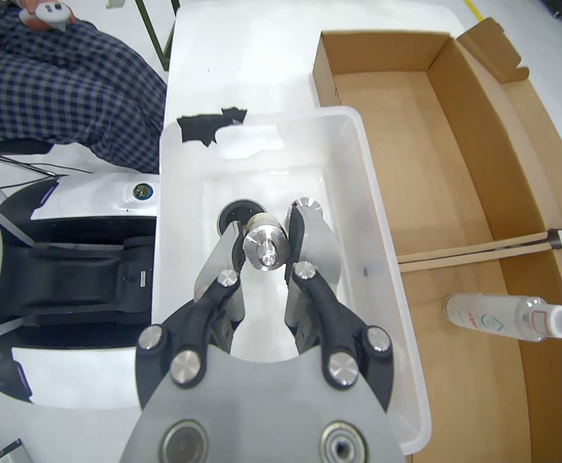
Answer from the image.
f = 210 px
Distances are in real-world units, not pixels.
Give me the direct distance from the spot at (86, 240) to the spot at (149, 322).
30.9 centimeters
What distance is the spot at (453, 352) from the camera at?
23.1 centimeters
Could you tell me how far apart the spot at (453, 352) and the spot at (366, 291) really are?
15.2 centimeters
